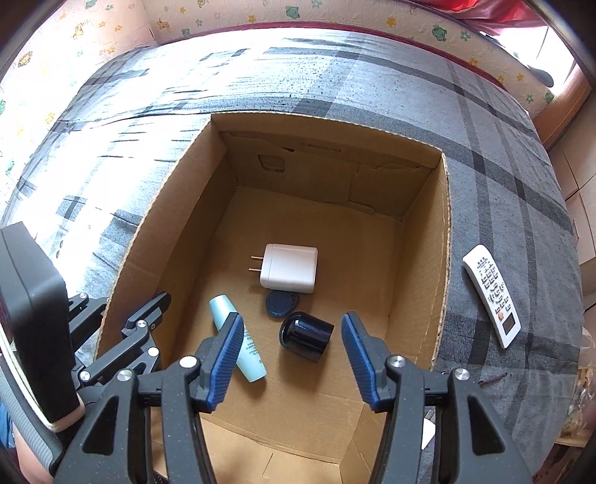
Width across the black cylindrical cap, please.
Answer: 43 millimetres
In terms of distance to the camera, which is greater: the white plug adapter or the cardboard box?
Answer: the white plug adapter
Give me the range from the camera to the teal bottle.
Answer: 186 millimetres
Depth estimate for the dark blue key fob, please.
Answer: 221 millimetres
